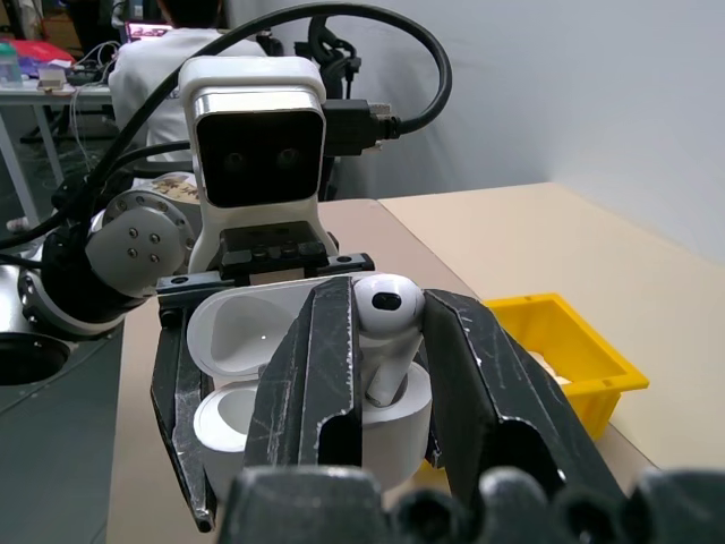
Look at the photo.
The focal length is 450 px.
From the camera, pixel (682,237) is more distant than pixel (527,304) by 28 centimeters.
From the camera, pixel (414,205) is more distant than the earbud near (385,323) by 68 centimeters.
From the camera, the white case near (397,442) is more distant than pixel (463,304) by 2 centimeters.
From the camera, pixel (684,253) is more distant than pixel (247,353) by 55 centimeters.
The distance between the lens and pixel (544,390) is 6 centimeters.
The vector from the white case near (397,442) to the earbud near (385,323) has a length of 3 centimeters.
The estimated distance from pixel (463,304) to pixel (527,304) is 33 centimeters.
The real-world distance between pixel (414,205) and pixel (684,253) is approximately 42 centimeters.
